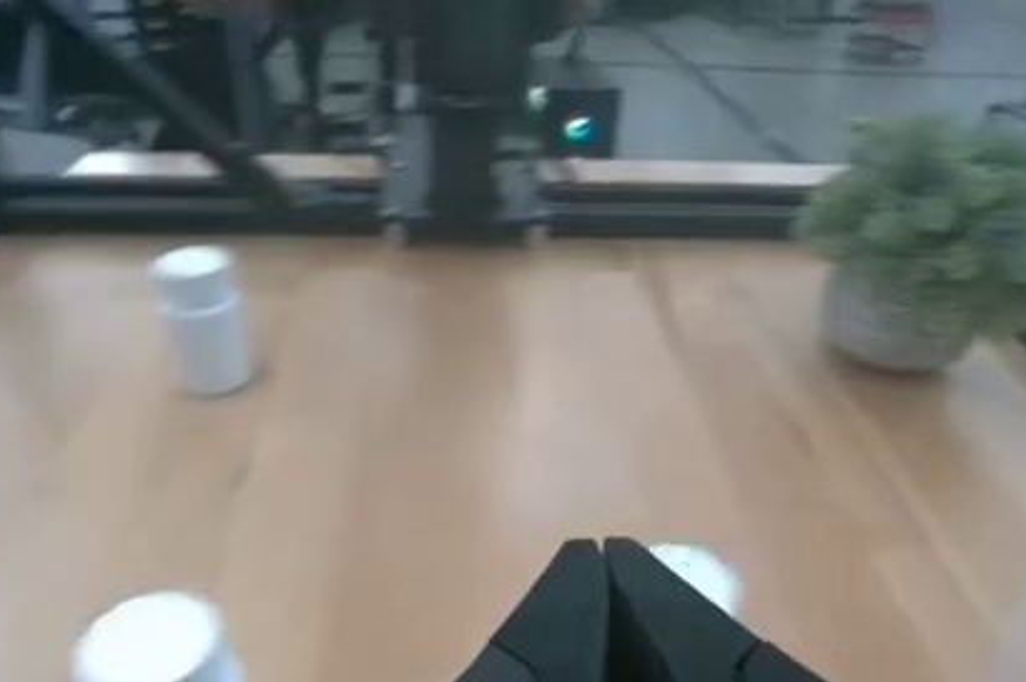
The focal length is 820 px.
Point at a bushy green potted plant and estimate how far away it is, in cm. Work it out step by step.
Position in the image: (944, 224)
Endpoints: (896, 370), (975, 132)
Size in the image = sqrt((975 - 896)^2 + (370 - 132)^2) = 251 px
Actual size: about 13.2 cm
Depth = focal length * actual size / size in the image = 820 * 13.2 / 251 = 43.1 cm
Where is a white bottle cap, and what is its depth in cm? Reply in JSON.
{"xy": [154, 660], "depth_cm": 21.7}
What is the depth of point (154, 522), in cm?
35.7
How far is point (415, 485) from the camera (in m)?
0.388
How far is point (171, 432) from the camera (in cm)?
41.2
